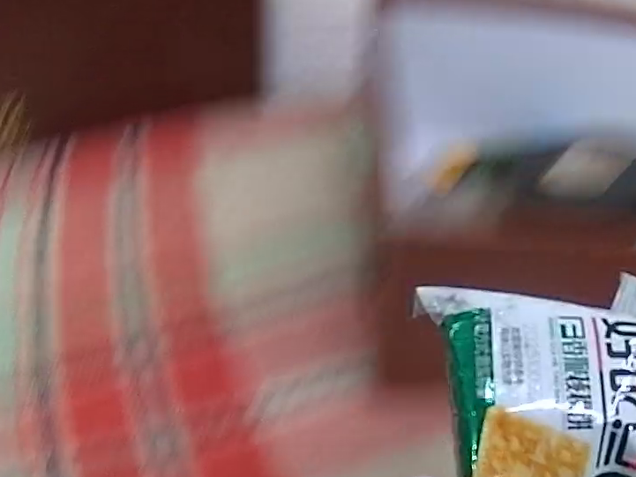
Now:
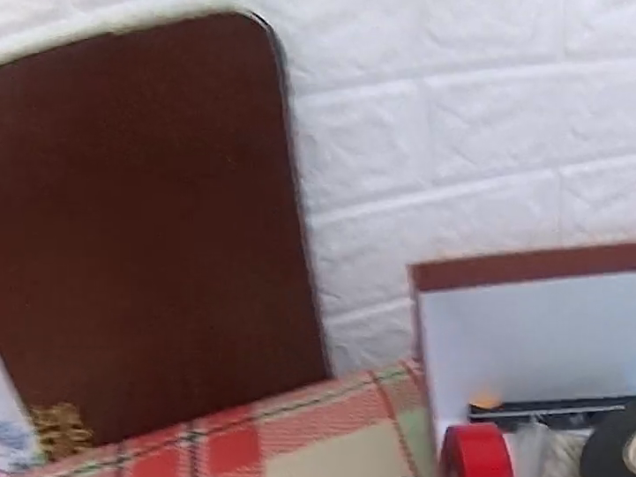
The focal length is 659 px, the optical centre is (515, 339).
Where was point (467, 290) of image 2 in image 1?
[422, 8]
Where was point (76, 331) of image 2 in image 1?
[40, 33]
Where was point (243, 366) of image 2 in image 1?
[190, 81]
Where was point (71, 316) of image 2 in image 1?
[39, 17]
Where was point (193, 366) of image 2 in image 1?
[144, 76]
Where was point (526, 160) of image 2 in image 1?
out of view
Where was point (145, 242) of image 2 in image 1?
out of view
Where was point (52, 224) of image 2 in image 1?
out of view
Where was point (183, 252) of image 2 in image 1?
out of view
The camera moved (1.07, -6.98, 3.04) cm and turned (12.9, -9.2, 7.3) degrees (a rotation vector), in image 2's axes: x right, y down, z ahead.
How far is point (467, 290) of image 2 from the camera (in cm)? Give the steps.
Match in image 1: (422, 8)
Lens distortion: too large to triangulate
Depth ≈ 31.3 cm
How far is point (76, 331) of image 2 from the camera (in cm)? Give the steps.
Match in image 1: (40, 33)
Lens distortion: too large to triangulate
Depth ≈ 32.1 cm
